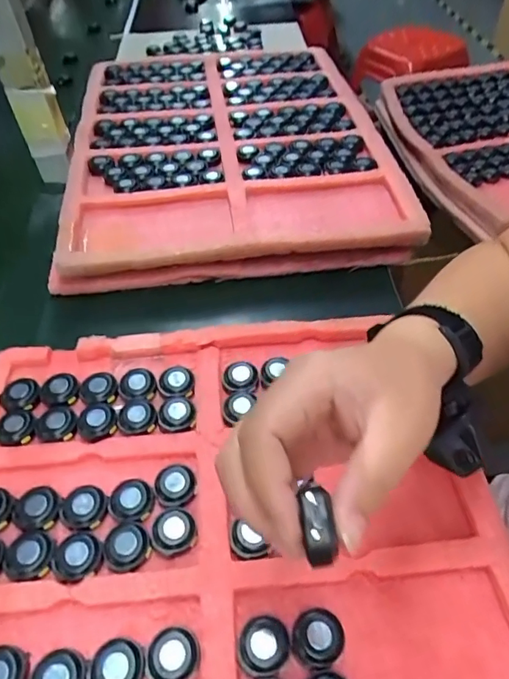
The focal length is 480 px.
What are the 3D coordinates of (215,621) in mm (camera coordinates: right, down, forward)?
(-23, 165, 283)

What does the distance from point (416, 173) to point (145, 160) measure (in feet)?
1.537

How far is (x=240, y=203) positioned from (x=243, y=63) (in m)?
0.415

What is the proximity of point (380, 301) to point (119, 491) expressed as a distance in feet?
1.077

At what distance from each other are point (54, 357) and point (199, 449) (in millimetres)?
161

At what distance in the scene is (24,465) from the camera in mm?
357

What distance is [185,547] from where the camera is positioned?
0.313 m

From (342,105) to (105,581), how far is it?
645 millimetres

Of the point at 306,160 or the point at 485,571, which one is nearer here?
the point at 485,571

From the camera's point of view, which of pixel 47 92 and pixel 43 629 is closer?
pixel 43 629

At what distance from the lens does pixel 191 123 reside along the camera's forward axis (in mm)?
659

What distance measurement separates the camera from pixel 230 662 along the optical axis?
27.0 cm

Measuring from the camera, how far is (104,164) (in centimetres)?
58.5

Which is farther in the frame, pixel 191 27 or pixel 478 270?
pixel 191 27

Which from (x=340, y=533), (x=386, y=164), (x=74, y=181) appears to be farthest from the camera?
(x=74, y=181)

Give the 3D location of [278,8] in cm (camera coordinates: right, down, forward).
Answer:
(7.1, -97.3, 142.2)

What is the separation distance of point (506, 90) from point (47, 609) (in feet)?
3.485

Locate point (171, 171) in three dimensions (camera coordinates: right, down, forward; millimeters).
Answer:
(-99, -198, 573)

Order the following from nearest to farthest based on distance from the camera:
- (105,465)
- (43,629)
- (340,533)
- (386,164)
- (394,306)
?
(340,533), (43,629), (105,465), (394,306), (386,164)

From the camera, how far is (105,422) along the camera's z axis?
371 mm

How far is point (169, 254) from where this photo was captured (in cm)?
47.3

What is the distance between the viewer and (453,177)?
75.3cm

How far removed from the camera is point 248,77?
757 millimetres
